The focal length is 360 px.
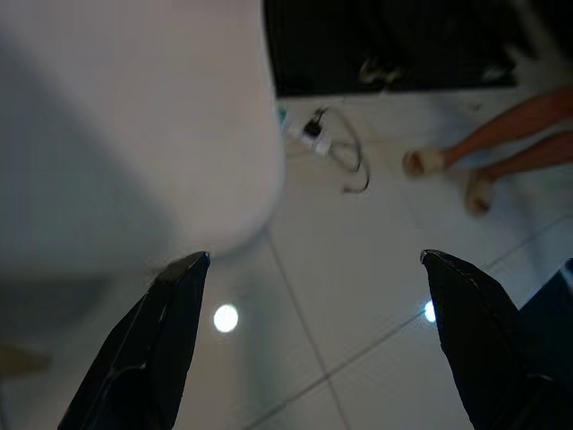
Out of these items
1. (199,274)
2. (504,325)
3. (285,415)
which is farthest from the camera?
(285,415)

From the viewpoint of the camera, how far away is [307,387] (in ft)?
2.729

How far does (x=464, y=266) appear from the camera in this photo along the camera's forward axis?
9.8cm

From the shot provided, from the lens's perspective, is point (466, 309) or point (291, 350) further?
point (291, 350)

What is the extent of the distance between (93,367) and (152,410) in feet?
0.047

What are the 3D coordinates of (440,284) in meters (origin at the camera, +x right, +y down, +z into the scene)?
(0.044, 0.022, 0.103)

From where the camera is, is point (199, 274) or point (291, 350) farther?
point (291, 350)

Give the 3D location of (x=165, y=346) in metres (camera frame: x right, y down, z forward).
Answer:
(-0.025, 0.029, 0.076)

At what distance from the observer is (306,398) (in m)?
0.821

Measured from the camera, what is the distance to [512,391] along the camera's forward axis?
0.221 feet

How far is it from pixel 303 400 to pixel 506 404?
2.778 feet

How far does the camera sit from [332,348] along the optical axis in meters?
0.901

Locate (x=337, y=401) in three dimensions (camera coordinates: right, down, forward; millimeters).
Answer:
(124, 454, 846)

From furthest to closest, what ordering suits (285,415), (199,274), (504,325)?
1. (285,415)
2. (199,274)
3. (504,325)

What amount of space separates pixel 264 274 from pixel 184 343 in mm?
836

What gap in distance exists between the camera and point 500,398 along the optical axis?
7.0 centimetres

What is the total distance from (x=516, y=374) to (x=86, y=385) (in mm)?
79

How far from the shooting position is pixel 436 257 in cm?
10.7

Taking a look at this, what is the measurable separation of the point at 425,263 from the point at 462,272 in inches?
1.05

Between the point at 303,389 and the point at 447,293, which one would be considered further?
the point at 303,389

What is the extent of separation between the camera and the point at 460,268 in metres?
0.094

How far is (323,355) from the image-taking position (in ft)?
2.897

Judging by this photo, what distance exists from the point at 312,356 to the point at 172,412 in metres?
0.854
